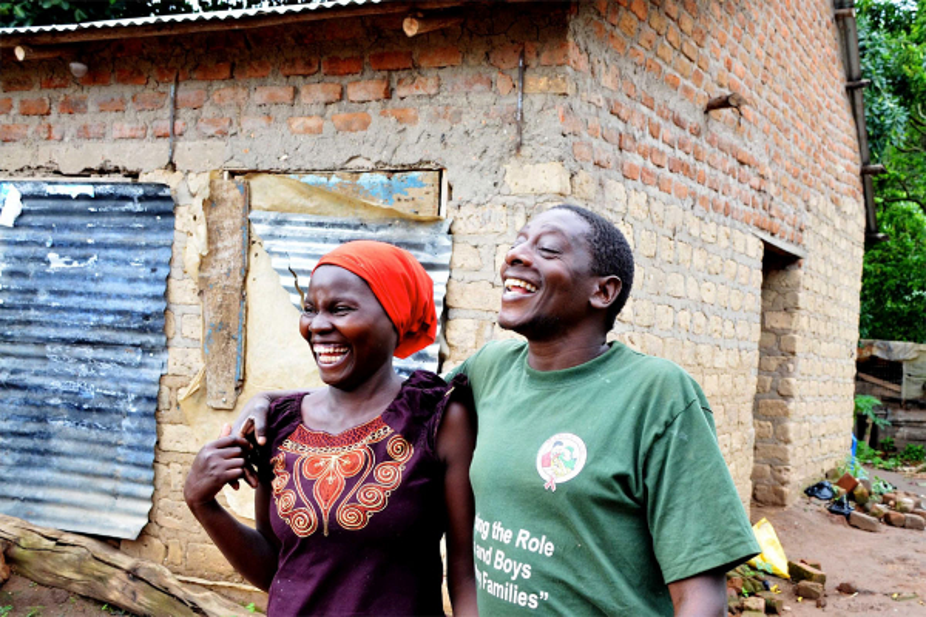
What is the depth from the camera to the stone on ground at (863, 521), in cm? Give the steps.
Edges: (848, 517), (882, 527)
Physical size parallel to the image plane ≈ 31.4 cm
Apparent size = √((882 - 848)² + (527 - 517)²) = 35 px
Focal length ≈ 790 px
Distance = focal length × physical size / apparent size = 790 × 31.4 / 35 = 708.7 cm
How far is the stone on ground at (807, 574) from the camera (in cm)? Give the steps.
Edges: (788, 571), (826, 575)
Physical size parallel to the image plane ≈ 26.2 cm
Apparent size = √((826 - 788)² + (575 - 571)²) = 38 px
Distance = focal length × physical size / apparent size = 790 × 26.2 / 38 = 544.7 cm
